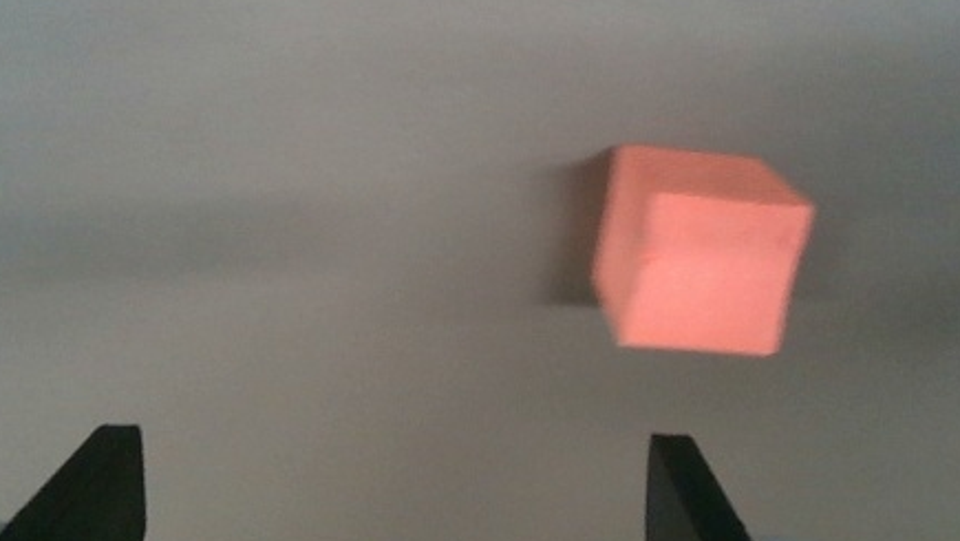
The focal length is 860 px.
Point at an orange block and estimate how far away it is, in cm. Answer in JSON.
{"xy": [705, 230], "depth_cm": 30.9}
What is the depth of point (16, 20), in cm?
33.8
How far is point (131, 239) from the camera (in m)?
0.366
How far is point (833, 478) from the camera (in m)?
0.409
